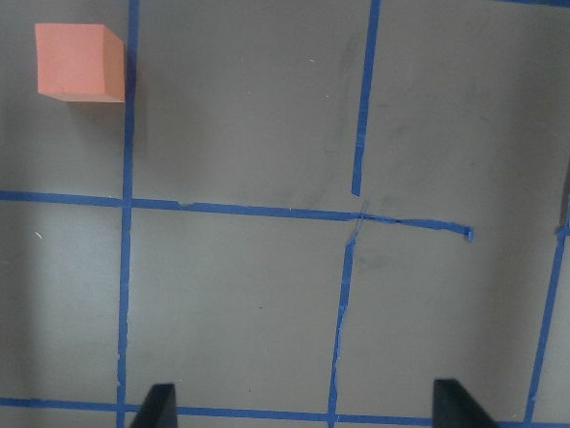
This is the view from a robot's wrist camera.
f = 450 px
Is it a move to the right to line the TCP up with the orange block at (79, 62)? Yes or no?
No.

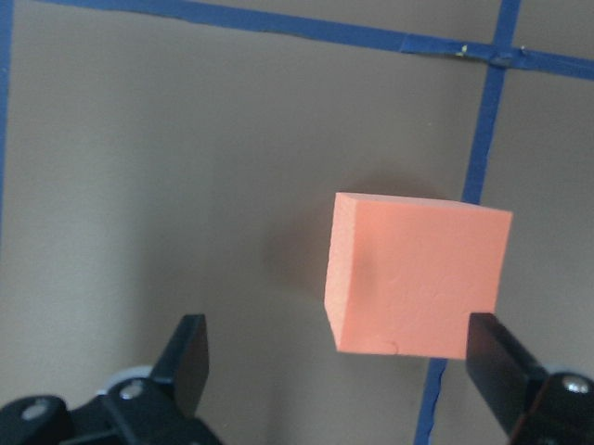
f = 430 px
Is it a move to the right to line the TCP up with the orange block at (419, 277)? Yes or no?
Yes.

